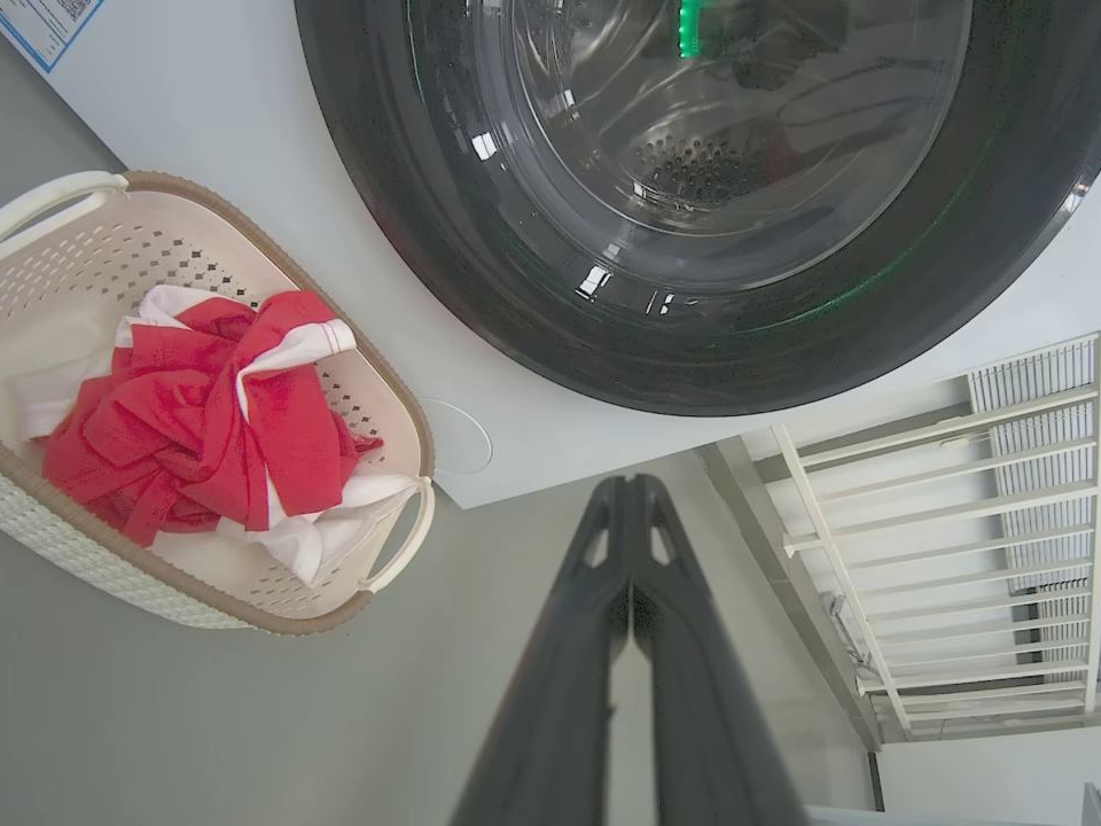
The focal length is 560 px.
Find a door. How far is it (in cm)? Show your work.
Position in the image: (399, 230)
Endpoints: (368, 208), (1076, 208)
Size in pixels = 1076 - 368 = 708 px
Actual size ~ 45.4 cm
Depth = focal length * actual size / size in pixels = 560 * 45.4 / 708 = 35.9 cm
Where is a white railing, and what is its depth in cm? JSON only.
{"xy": [983, 517], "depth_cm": 179.1}
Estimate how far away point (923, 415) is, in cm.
162.2
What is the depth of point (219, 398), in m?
0.352
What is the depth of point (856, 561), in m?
2.000
